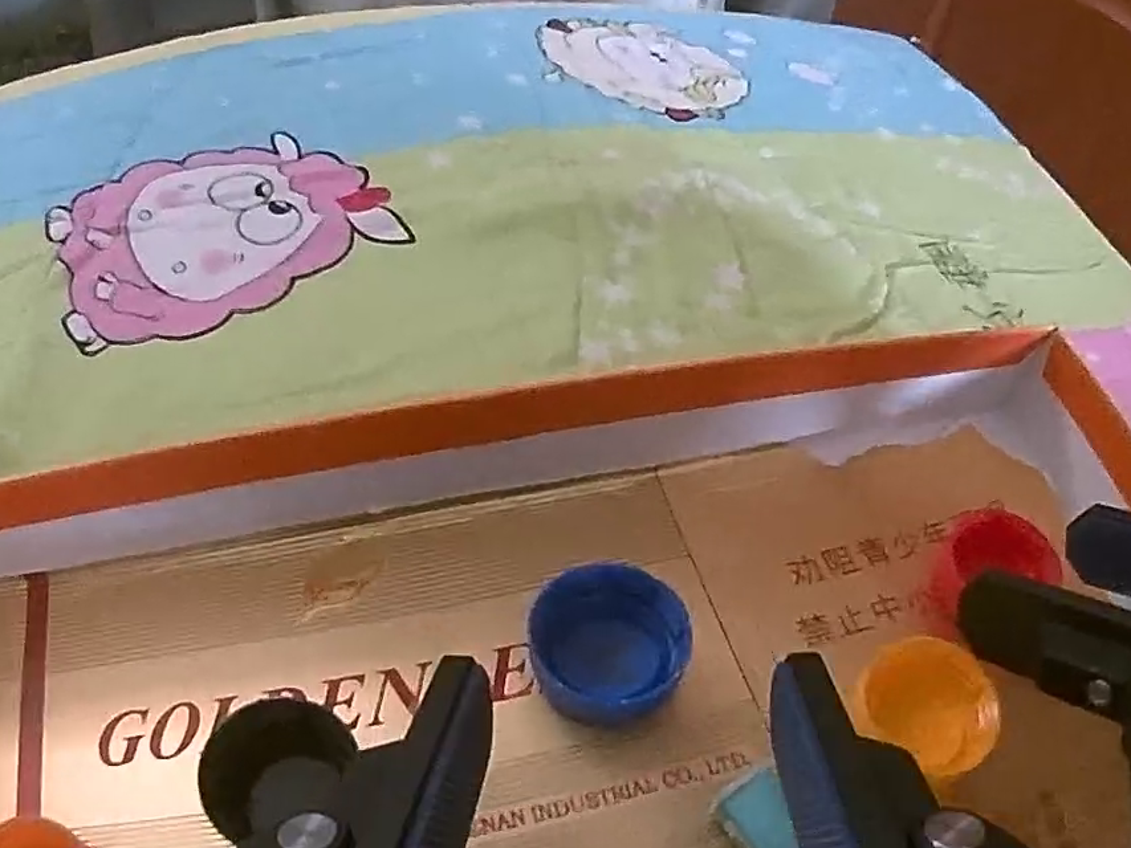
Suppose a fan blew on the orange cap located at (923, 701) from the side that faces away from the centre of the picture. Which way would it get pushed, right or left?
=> left
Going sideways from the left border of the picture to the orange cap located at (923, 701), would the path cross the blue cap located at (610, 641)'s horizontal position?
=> yes
